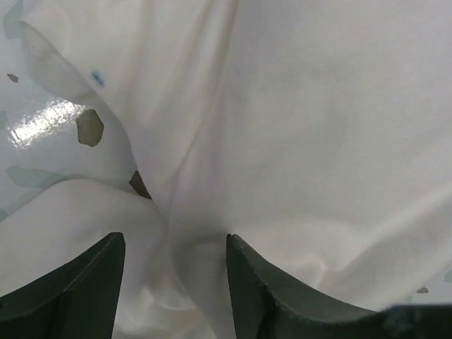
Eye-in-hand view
### To get my fingers lined up with the cloth seen at (284, 111), which way and how far do I move sideways?
right by 2.0 inches

### In the approach direction, what's the distance between the fingertips and the cloth seen at (284, 111)?
1.7 inches

